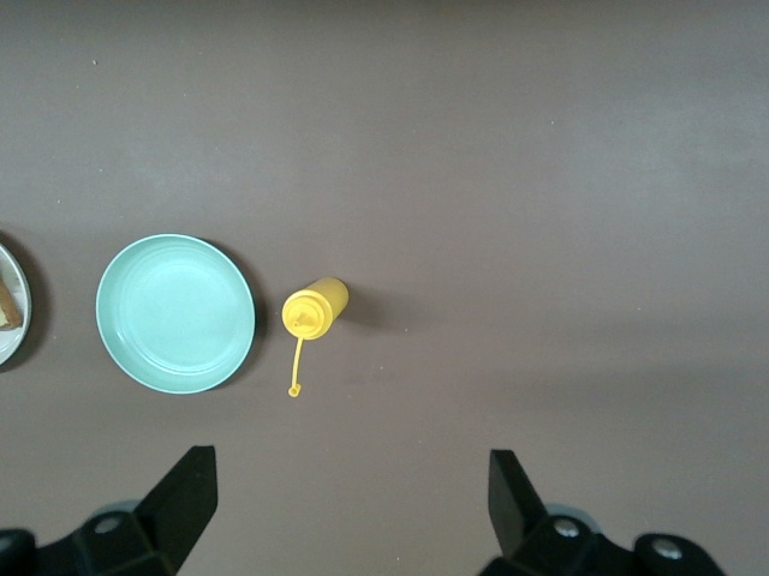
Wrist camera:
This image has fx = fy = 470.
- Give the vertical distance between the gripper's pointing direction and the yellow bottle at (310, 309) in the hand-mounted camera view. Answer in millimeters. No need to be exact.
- Up 12 mm
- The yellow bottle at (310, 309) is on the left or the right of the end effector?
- Left
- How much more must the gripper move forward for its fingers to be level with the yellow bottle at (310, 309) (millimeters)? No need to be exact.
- 266 mm
